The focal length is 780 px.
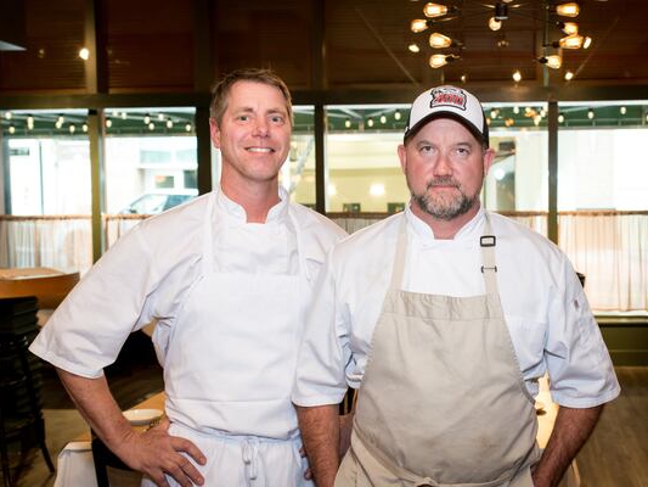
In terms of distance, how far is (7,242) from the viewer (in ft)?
27.4

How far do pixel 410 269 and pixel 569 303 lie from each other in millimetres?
377

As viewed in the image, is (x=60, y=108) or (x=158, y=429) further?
(x=60, y=108)

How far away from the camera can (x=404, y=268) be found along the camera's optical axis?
72.2 inches

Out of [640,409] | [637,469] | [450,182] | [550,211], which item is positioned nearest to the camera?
[450,182]

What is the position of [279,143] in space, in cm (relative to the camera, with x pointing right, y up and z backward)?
(-12, 26, -203)

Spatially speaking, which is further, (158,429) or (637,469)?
(637,469)

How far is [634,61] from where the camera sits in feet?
25.3

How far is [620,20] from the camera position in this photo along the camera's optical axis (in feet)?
25.4

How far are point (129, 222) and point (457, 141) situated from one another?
6.80m

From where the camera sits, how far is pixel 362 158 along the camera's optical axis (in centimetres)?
813

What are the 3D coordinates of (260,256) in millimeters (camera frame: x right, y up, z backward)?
(-166, -34, -2047)

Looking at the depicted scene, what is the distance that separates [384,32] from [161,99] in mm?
2369

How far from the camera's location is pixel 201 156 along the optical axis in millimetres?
7982

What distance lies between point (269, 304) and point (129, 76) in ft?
21.9

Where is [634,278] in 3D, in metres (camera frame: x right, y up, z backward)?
(3.16, -0.35, -7.84)

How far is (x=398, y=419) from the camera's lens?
1.75 m

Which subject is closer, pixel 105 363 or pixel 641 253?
pixel 105 363

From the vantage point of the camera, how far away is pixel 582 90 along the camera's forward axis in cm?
752

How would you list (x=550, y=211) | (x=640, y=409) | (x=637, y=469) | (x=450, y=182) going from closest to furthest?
1. (x=450, y=182)
2. (x=637, y=469)
3. (x=640, y=409)
4. (x=550, y=211)

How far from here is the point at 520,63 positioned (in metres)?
7.82

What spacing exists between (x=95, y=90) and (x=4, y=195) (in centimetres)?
160

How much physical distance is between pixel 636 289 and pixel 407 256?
6.71 metres
